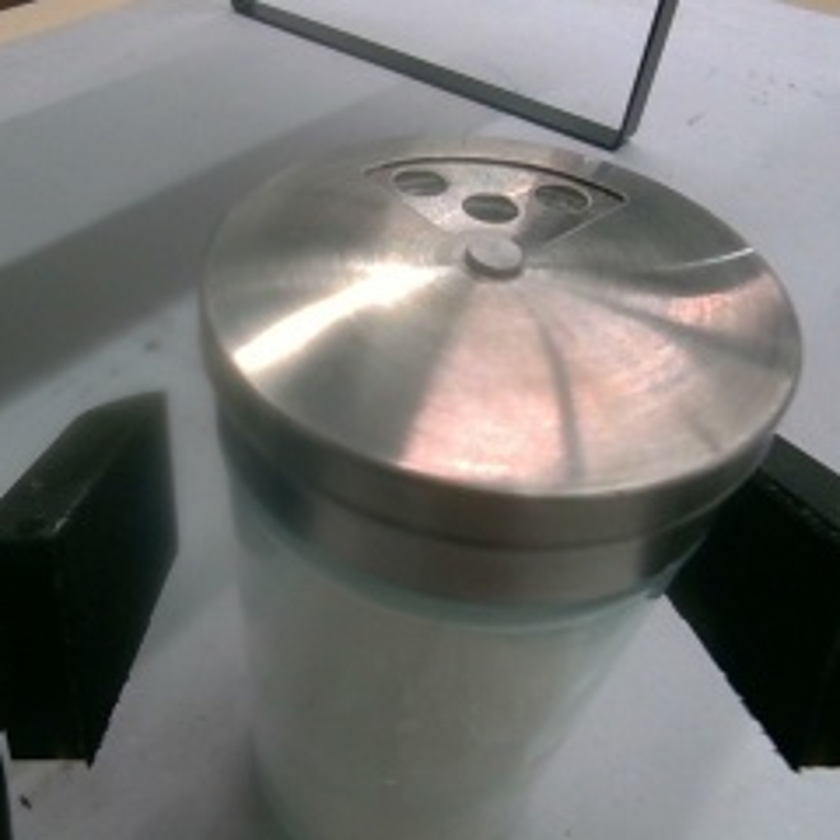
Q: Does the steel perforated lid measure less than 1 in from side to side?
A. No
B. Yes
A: A
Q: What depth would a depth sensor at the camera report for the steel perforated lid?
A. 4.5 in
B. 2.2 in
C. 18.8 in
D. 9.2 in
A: B
